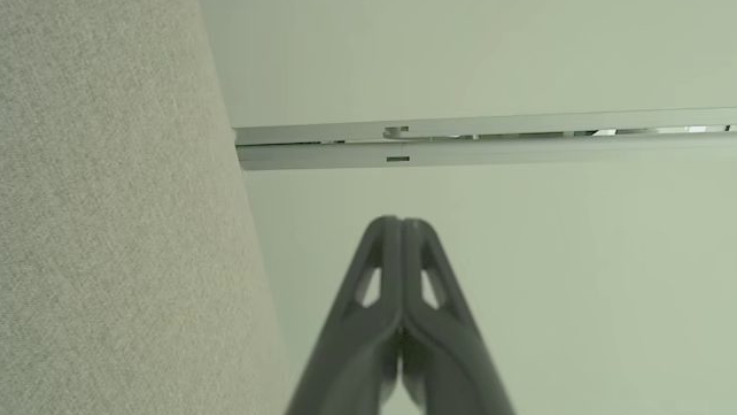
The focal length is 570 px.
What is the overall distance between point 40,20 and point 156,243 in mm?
134

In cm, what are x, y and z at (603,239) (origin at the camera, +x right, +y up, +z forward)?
(37.5, -5.0, 88.2)

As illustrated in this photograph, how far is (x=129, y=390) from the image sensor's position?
0.286 metres

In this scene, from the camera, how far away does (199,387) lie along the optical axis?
37.1 centimetres

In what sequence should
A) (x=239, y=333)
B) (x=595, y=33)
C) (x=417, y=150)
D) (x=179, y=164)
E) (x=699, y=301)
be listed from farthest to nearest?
(x=699, y=301) → (x=417, y=150) → (x=595, y=33) → (x=239, y=333) → (x=179, y=164)

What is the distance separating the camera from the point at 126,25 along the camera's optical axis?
29.1cm

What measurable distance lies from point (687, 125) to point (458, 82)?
32.5 centimetres

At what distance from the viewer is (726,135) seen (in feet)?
2.518

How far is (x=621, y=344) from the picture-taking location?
99.2 cm

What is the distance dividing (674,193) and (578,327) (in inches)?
11.43

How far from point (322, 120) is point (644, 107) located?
0.456m

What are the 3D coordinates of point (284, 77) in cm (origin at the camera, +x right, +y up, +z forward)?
(-11.9, 18.6, 79.7)

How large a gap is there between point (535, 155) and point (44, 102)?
70.1 centimetres

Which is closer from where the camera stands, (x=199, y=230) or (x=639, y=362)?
(x=199, y=230)

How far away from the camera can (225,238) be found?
43.1 cm

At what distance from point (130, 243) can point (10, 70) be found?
0.353 feet

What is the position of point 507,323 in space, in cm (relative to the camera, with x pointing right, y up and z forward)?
(24.9, -20.5, 99.1)

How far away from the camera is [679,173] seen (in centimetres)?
81.0

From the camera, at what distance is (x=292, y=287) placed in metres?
0.995

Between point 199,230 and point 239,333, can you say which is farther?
point 239,333

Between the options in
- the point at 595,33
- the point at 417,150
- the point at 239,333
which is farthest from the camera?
the point at 417,150

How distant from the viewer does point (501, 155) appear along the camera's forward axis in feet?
2.692

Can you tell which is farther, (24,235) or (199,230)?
(199,230)
